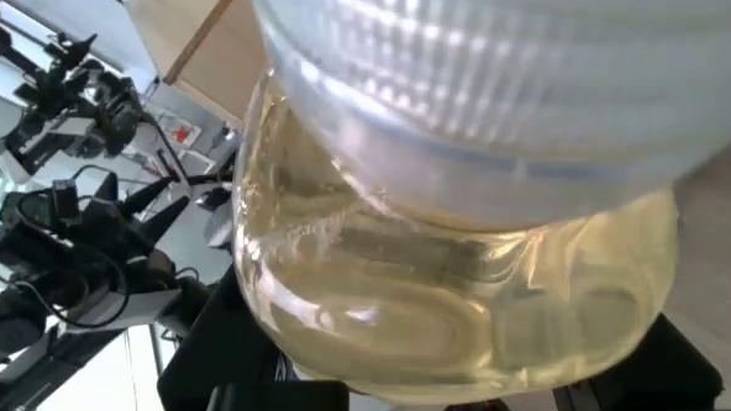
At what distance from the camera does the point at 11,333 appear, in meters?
0.532 m.
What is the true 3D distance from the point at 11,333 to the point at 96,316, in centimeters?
10.0 cm.
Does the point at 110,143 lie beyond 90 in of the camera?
No.
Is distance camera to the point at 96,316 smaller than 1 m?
Yes.
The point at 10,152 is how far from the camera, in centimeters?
148.1 cm.
